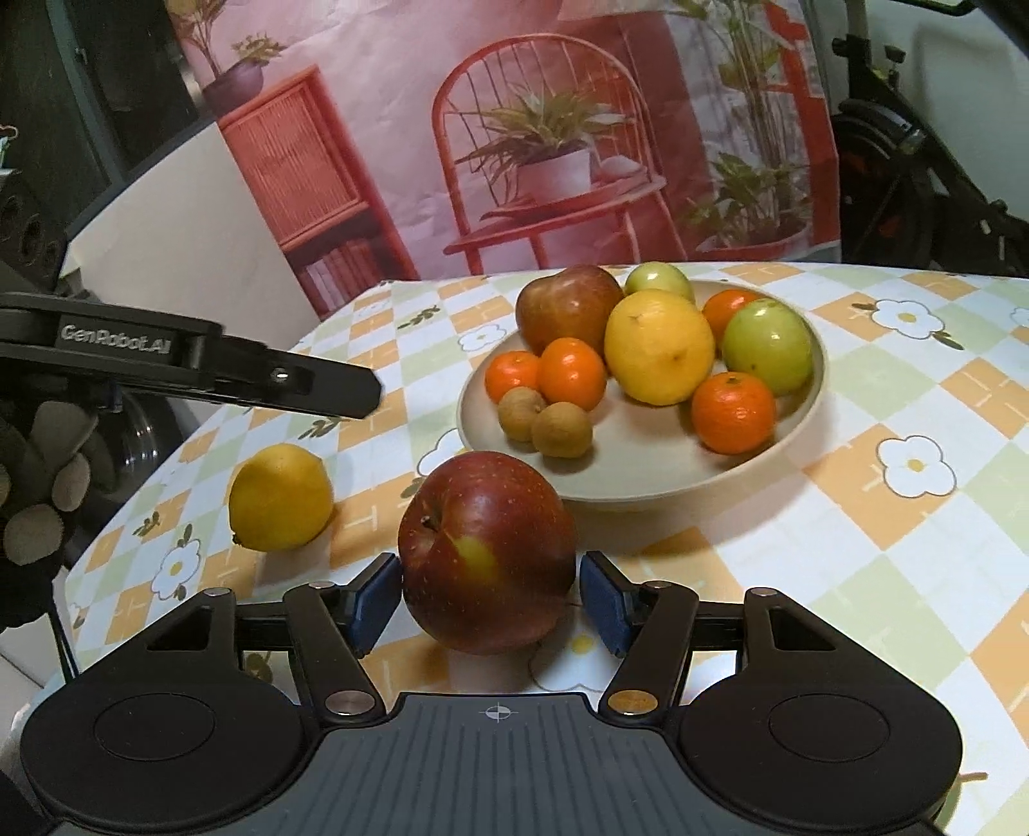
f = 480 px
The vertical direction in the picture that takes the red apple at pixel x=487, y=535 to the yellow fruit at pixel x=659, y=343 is up.
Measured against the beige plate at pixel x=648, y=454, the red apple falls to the left in the image.
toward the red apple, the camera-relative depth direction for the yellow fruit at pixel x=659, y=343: closer
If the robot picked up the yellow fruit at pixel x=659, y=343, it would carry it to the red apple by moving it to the left in the frame.
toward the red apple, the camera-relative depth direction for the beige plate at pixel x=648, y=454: closer
